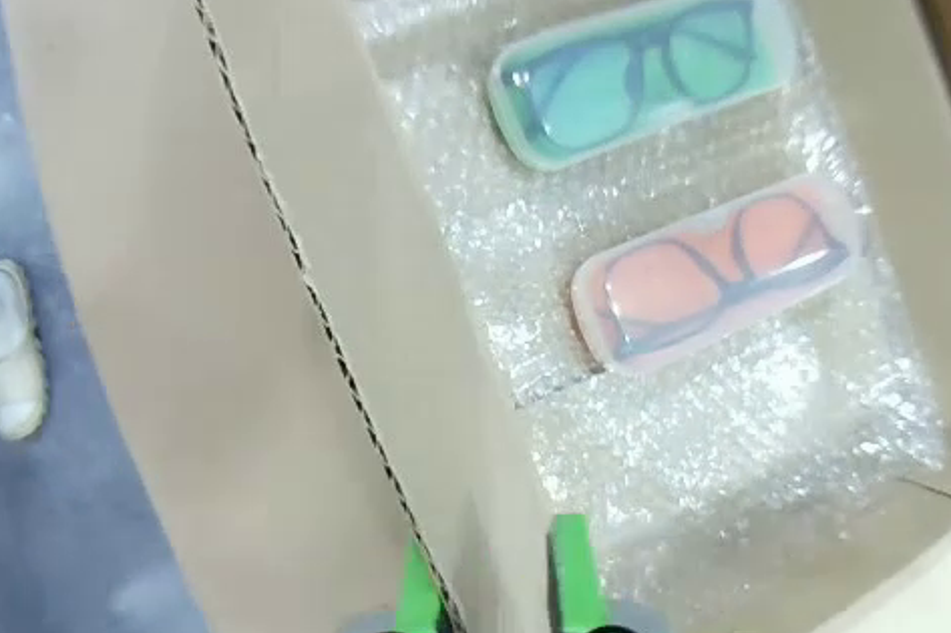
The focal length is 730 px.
Someone directly in front of the camera, looking back at it, wants to face the pink case at (720, 274). Should they turn left or right? Answer: left
If this photo were cut into a left photo and a right photo, which one, left or right, would the mint-green case at (642, 71) mostly be missing from? Answer: left
